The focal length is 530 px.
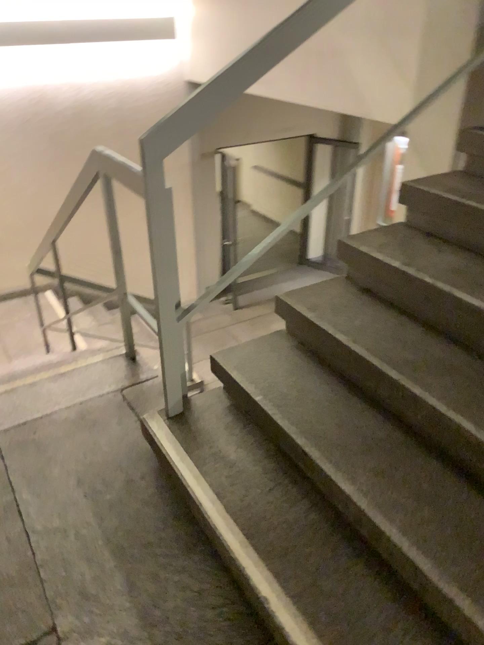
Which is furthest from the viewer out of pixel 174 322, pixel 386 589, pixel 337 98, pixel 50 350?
pixel 337 98

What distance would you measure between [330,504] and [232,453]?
1.18ft

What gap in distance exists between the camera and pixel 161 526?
1647mm

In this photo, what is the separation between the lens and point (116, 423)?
6.78 ft

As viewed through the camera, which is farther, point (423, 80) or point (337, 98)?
point (337, 98)

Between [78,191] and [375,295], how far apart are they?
1.26m

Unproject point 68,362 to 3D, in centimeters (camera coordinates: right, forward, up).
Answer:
(-79, 242, -22)

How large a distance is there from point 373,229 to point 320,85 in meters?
2.67

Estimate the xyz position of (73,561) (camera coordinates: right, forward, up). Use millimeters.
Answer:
(-488, 1545, -716)

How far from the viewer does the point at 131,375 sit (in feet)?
7.73

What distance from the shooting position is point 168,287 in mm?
1726

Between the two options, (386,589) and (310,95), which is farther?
(310,95)

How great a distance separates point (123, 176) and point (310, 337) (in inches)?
32.9

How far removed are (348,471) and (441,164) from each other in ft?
8.03

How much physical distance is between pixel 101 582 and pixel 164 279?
2.96 ft

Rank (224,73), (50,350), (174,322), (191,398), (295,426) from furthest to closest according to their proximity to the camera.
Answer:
(50,350) → (191,398) → (174,322) → (295,426) → (224,73)

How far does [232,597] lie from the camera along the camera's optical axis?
1451 millimetres

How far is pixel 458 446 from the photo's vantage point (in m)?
1.37

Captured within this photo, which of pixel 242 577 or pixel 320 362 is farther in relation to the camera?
pixel 320 362

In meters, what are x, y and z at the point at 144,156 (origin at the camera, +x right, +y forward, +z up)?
(-0.27, 1.49, 0.45)

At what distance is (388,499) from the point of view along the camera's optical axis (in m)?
1.34

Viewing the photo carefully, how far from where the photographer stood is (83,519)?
167 centimetres

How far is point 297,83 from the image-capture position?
4.42m
